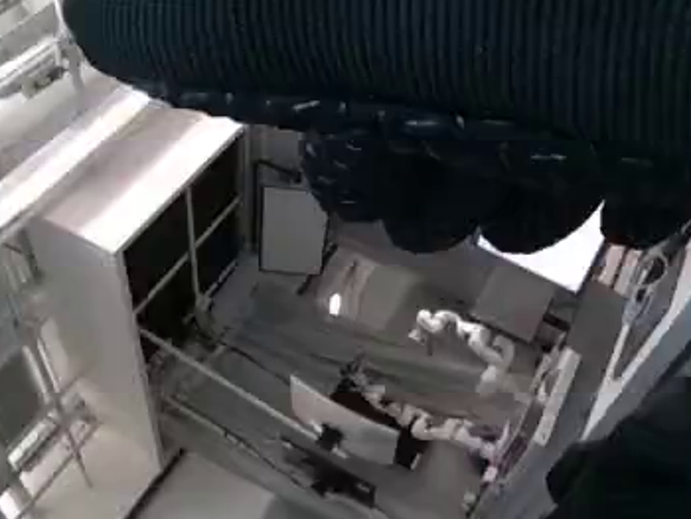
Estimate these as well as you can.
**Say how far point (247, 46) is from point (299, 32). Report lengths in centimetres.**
The actual distance between point (247, 46) and point (299, 32) is close to 0.6cm.

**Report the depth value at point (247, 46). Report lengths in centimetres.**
The distance from the camera to point (247, 46) is 8.5cm.

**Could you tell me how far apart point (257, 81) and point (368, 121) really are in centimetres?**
The estimated distance from point (368, 121) to point (257, 81) is 1.2cm.

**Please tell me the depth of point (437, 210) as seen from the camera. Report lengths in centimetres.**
The depth of point (437, 210) is 11.9cm.

